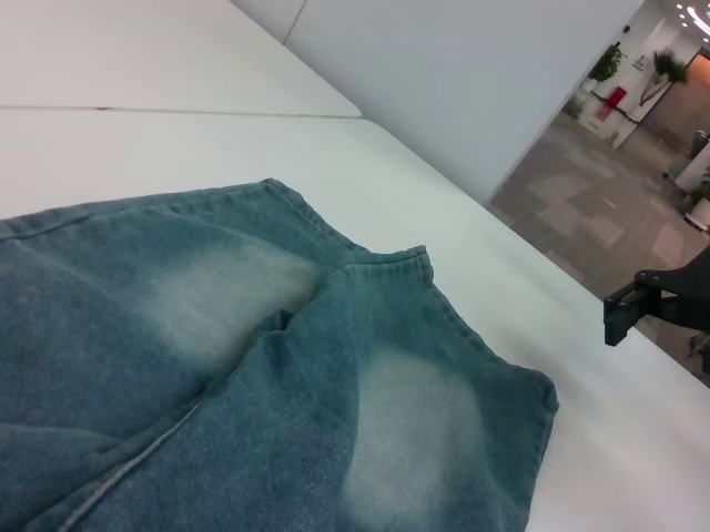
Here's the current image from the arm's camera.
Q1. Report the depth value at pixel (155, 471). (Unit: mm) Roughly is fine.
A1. Approx. 263 mm

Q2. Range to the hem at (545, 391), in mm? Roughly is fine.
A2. Approx. 528 mm

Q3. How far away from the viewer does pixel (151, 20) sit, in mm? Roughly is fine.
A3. Approx. 777 mm

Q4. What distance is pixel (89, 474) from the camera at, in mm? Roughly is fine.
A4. Approx. 245 mm

